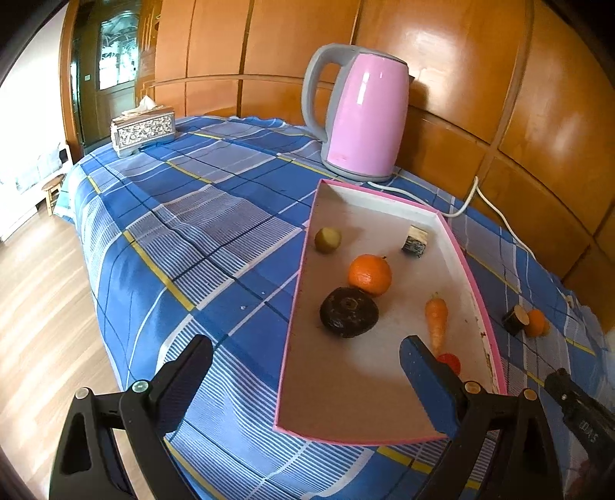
| the small yellow-green fruit est. width (cm) | 3 |
| the small yellow-green fruit distance from viewpoint (cm) | 23 |
